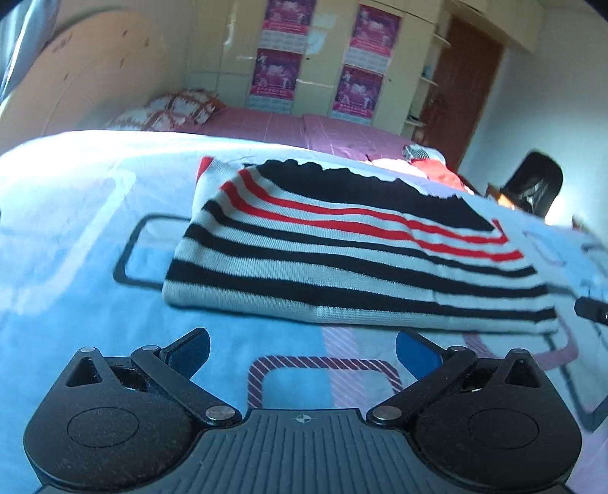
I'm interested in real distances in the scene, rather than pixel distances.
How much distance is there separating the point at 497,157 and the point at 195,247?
355.5cm

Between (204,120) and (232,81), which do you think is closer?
(204,120)

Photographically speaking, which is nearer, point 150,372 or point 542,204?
point 150,372

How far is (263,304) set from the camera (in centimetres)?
19.9

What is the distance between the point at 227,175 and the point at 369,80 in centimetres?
247.1

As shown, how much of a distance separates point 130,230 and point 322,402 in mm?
226

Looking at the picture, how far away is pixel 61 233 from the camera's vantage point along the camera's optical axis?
0.690ft

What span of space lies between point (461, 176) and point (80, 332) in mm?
3992

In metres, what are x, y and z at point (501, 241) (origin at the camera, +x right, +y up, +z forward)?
(0.303, 0.031, 0.361)

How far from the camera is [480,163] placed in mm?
2887

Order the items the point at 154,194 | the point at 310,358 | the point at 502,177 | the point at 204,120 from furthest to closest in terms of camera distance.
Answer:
the point at 502,177 > the point at 204,120 > the point at 154,194 > the point at 310,358

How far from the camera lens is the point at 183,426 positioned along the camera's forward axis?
0.178 feet

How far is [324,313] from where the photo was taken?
0.207 m

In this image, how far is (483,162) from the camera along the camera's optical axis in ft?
9.272

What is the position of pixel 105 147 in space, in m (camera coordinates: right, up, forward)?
(-0.333, 0.193, 0.367)

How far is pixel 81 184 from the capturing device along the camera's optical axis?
0.276 m

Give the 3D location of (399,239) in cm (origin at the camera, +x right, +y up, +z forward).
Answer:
(9.9, 2.3, 28.8)

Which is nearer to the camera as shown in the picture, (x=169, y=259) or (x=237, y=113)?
(x=169, y=259)

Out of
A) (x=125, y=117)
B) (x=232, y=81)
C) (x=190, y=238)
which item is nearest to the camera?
(x=190, y=238)

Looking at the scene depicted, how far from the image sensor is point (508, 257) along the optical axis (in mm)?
336

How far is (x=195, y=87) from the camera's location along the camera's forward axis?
203.0 centimetres

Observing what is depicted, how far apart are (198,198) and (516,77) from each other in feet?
12.170

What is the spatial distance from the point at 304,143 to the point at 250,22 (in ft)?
4.766
